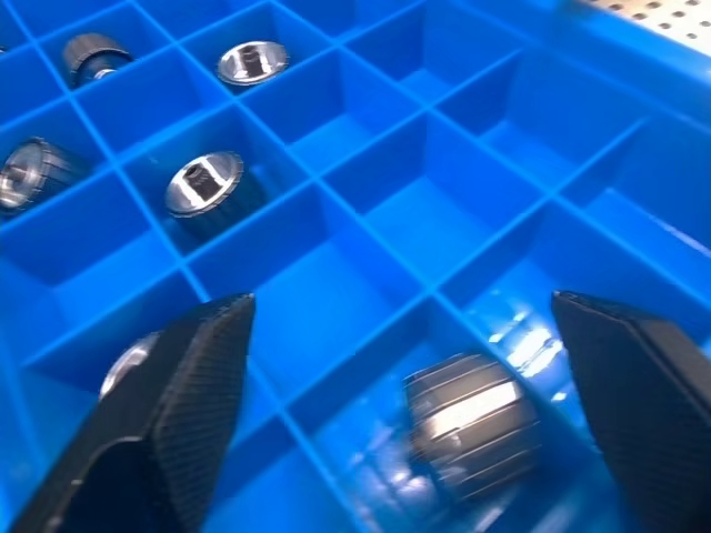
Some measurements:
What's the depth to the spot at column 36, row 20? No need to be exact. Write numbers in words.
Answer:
twenty-four centimetres
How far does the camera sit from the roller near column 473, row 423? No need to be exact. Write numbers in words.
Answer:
ten centimetres
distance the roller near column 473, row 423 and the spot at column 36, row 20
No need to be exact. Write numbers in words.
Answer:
thirty centimetres
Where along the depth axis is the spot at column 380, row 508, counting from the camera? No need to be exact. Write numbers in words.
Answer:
twelve centimetres
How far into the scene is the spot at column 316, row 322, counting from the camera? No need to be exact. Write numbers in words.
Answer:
fifteen centimetres
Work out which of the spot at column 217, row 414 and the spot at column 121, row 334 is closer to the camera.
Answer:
the spot at column 217, row 414
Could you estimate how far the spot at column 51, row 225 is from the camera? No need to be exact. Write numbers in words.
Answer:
sixteen centimetres
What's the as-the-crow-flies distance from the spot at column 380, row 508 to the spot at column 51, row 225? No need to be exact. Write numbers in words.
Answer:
fifteen centimetres
